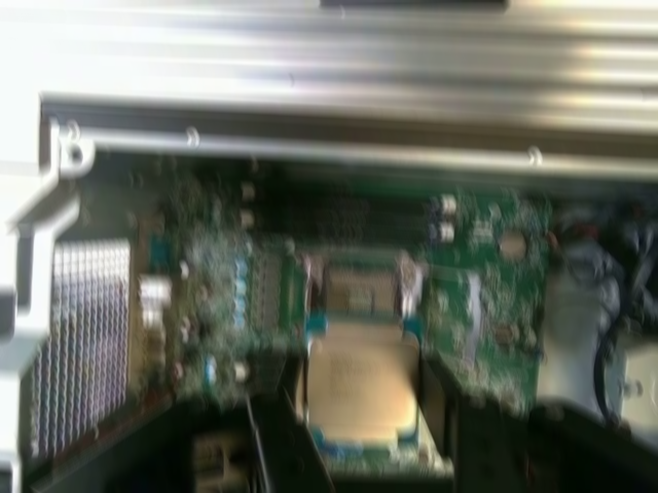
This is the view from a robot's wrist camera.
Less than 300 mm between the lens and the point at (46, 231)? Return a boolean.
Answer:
true
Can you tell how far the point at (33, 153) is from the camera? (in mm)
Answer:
167
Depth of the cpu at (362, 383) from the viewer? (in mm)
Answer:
141
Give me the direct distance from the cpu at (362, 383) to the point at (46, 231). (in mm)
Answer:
158
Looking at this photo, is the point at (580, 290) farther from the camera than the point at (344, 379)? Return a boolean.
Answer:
true
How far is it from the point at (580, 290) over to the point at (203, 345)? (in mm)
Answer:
307
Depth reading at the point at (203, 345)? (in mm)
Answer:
324
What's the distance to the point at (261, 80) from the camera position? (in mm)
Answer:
330
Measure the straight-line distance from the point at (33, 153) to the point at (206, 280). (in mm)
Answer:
169
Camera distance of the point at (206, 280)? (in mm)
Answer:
322
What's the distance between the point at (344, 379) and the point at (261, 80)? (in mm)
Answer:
271
